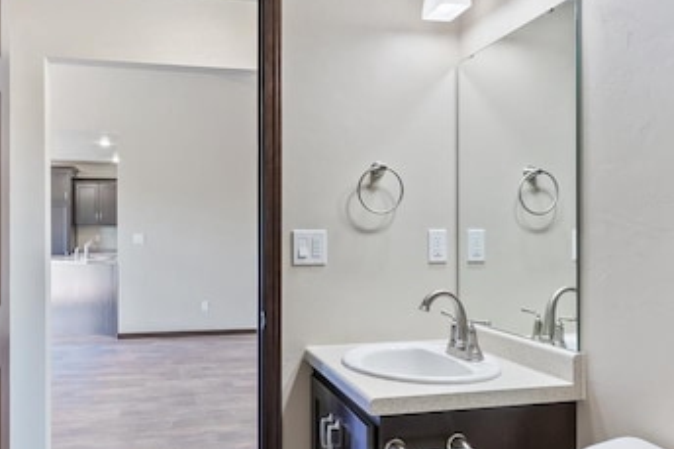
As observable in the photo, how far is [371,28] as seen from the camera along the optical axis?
2.14 meters

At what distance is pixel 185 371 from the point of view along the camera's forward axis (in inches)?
203

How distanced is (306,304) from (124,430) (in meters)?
2.28

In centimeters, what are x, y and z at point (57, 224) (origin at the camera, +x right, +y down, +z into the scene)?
(-495, 0, 1036)

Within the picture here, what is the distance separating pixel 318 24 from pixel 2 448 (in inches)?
66.2

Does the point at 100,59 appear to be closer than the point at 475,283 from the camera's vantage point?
No

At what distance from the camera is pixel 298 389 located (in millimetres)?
2040

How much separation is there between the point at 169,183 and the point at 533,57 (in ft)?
17.7

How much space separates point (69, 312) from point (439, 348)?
6.17 metres

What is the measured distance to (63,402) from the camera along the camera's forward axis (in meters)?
4.22

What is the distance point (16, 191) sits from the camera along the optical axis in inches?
110

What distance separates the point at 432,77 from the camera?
2205mm

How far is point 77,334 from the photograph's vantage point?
6.82 metres

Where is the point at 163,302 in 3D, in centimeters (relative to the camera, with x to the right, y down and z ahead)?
(-196, 88, 662)

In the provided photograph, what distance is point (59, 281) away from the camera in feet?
24.4

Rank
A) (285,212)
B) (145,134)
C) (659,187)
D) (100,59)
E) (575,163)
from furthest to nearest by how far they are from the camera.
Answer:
(145,134)
(100,59)
(285,212)
(575,163)
(659,187)

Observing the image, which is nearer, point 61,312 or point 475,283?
point 475,283

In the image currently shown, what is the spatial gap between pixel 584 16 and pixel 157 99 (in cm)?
566

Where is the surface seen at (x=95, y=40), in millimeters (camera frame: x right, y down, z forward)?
(-1345, -1019, 3270)

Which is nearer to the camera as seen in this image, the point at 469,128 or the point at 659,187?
the point at 659,187

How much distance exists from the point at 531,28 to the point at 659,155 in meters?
0.64

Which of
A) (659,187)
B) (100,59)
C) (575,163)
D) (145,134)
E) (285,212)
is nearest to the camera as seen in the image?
(659,187)

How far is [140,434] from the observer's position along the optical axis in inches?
142
